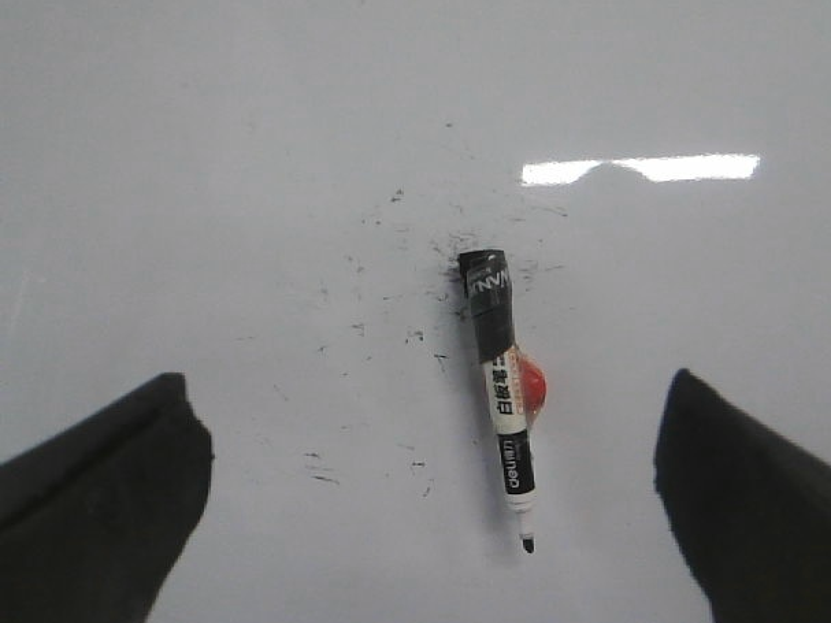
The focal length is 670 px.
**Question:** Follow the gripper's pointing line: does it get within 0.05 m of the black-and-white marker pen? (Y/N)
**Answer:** N

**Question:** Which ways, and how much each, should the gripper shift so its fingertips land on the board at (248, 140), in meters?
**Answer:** Estimate: 0.087 m to the left, 0.020 m up and 0.226 m forward.

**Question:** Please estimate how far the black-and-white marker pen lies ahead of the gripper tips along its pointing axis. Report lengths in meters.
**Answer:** 0.165 m in the pointing direction.

